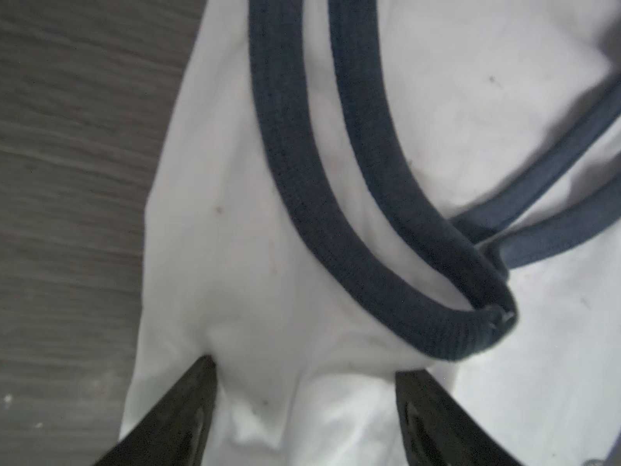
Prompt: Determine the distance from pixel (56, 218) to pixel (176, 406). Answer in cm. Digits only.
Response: 6.5

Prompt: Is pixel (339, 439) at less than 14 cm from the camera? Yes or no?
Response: Yes.

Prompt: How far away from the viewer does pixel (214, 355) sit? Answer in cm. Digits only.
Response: 9.0

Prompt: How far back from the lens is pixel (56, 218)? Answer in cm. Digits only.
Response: 7.8

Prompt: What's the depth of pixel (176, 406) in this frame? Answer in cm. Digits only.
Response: 6.9

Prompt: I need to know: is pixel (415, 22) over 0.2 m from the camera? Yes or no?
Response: No.

